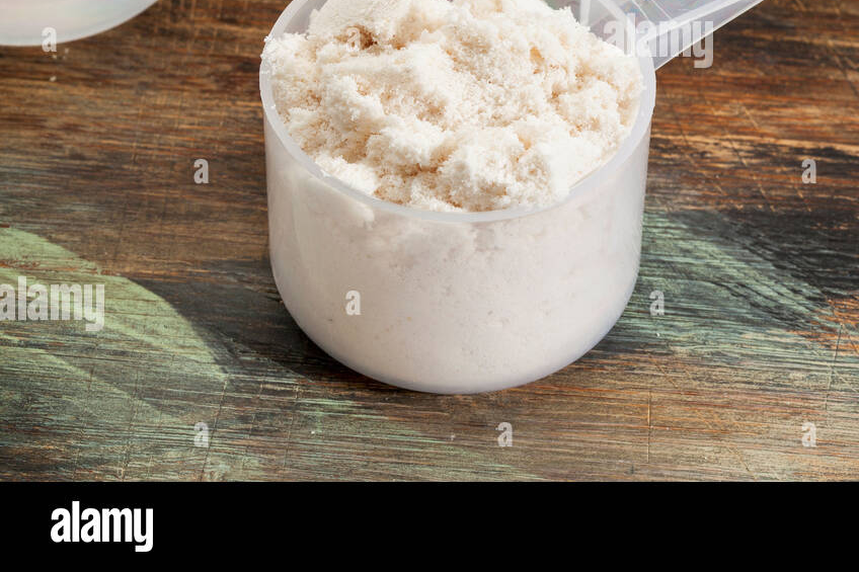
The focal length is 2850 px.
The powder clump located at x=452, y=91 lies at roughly 43.1 cm from the camera.
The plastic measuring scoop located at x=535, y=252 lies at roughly 43.1 cm from the camera.
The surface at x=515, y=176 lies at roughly 42.3 cm from the camera.
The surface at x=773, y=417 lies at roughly 45.7 cm from the camera.
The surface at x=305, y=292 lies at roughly 44.9 cm from the camera.
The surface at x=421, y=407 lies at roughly 45.4 cm from the camera.
